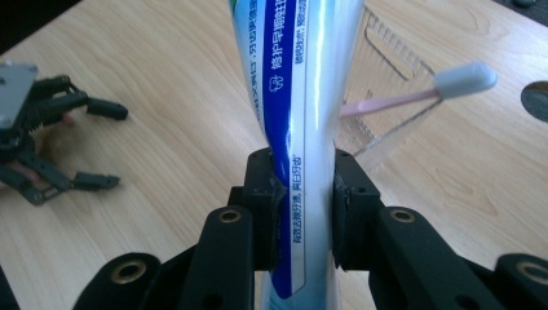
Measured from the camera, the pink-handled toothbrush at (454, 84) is 167 millimetres away.
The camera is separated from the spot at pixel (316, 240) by 82 millimetres.
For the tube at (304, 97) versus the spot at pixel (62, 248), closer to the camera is the tube at (304, 97).
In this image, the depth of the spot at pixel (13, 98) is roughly 252 millimetres.
